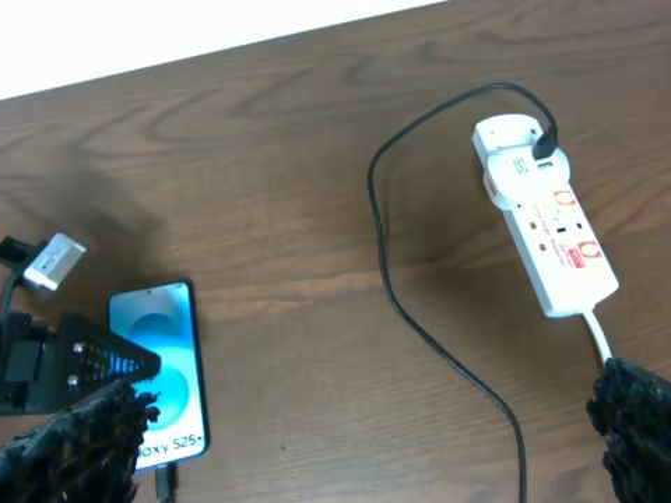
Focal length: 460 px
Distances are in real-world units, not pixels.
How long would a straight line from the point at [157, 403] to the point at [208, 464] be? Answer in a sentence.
My estimate is 7 cm.
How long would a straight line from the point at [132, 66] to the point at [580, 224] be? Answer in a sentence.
My estimate is 54 cm.
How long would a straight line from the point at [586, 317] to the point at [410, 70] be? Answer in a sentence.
My estimate is 34 cm.
